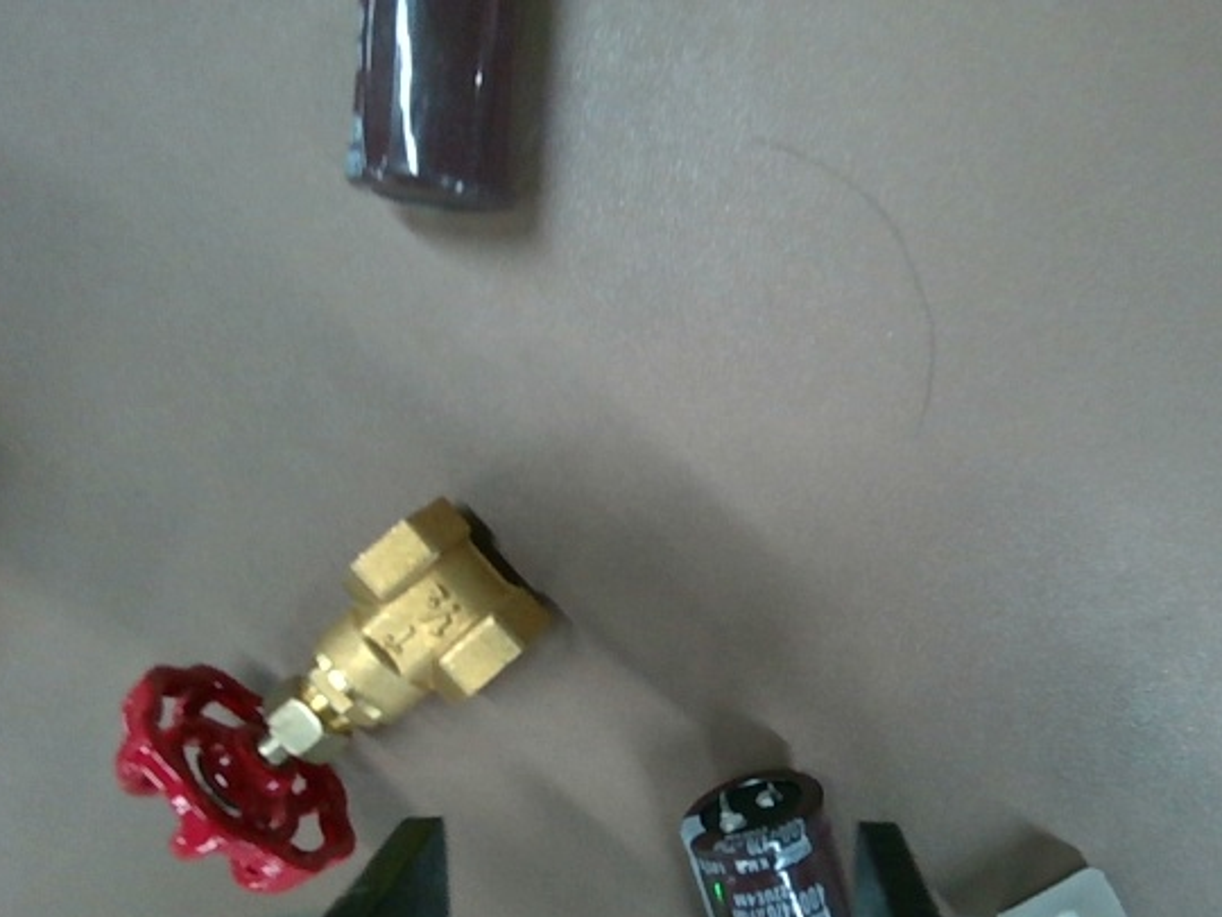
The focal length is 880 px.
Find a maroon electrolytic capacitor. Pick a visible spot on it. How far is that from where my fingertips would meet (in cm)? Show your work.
Where the fingertips would meet: pixel (649, 884), depth ≈ 16.4 cm
Maroon electrolytic capacitor: pixel (433, 134), depth ≈ 14.6 cm
Ahead = object depth − fingertip depth = 14.6 − 16.4 = -1.8 cm
Right of the fingertips ≈ -3.5 cm
Down from the fingertips ≈ -13.2 cm
Total distance = √(ahead² + right² + down²) = √((-1.8)² + (-3.5)² + (-13.2)²) = 13.8 cm
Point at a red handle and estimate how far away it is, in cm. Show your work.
Position in the image: (247, 809)
Opposite edges: (131, 690), (314, 872)
Span in pixels = √((314 − 131)² + (872 − 690)²) = 258 px
Physical span ≈ 4.7 cm
Distance = focal length × physical span ÷ span in pixels = 880 × 4.7 ÷ 258 = 16.0 cm
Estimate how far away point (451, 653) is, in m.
0.164
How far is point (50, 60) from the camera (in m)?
0.167
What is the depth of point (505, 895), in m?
0.202
